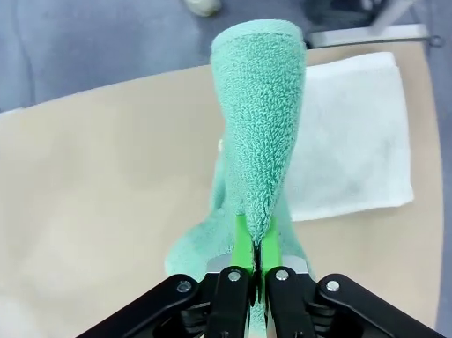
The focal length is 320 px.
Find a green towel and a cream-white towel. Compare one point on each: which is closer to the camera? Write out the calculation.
Green towel: at (258, 55), depth: about 13.2 cm
Cream-white towel: at (350, 161), depth: about 38.9 cm
Compare the depths: 13.2 < 38.9
Closer to the camera: green towel
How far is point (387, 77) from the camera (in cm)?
36.2
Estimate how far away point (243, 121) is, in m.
0.134
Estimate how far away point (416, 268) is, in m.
0.388
